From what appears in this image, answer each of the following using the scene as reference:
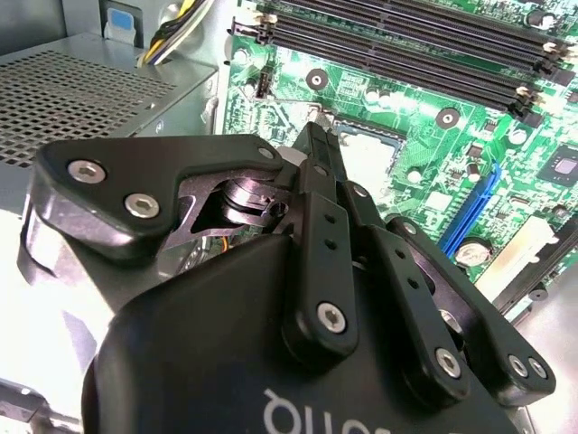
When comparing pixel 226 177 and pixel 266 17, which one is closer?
pixel 226 177

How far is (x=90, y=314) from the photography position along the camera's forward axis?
0.070 meters

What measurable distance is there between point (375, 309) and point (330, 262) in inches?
0.70

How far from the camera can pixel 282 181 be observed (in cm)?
12.5

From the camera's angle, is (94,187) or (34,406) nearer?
(94,187)

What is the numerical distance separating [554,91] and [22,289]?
0.243 m

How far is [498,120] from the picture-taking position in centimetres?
19.1

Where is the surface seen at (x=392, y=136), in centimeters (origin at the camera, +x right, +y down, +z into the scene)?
(6.0, -4.5, 20.4)

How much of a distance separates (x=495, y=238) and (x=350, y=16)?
166 millimetres

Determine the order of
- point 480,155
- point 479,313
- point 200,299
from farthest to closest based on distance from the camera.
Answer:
1. point 480,155
2. point 479,313
3. point 200,299

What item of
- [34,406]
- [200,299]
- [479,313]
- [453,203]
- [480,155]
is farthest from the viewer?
[453,203]

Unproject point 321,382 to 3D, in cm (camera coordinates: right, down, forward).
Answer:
(0.6, 3.0, 6.5)

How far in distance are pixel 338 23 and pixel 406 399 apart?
0.169 metres

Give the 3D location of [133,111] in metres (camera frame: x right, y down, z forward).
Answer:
(-0.066, -0.044, 0.152)

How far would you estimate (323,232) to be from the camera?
0.093 m

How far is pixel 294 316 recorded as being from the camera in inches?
2.66

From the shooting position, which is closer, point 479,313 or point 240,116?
point 479,313

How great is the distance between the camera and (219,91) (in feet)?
0.725

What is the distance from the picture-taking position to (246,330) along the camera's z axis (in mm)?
67

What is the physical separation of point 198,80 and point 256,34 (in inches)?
1.56

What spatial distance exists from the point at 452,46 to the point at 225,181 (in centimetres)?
13.2

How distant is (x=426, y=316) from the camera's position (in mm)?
83

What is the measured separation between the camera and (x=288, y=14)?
0.582 ft
